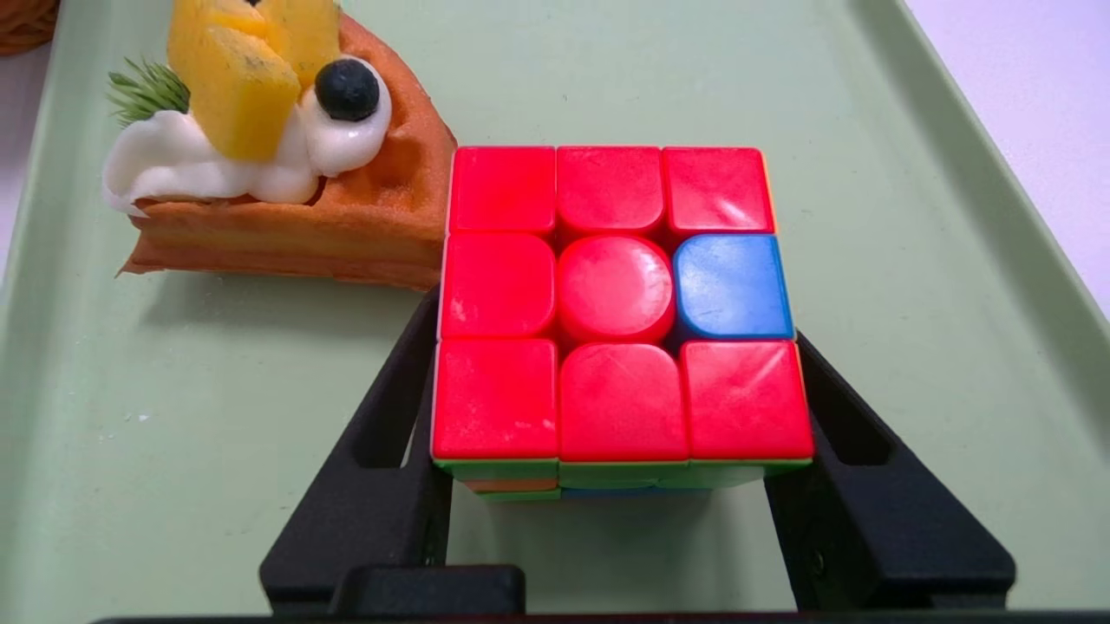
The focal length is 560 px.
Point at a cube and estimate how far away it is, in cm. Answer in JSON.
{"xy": [617, 312], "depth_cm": 9.2}
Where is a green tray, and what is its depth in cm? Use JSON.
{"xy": [217, 432], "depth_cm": 14.3}
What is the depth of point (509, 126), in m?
0.179
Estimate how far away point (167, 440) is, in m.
0.142
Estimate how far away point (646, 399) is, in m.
0.087
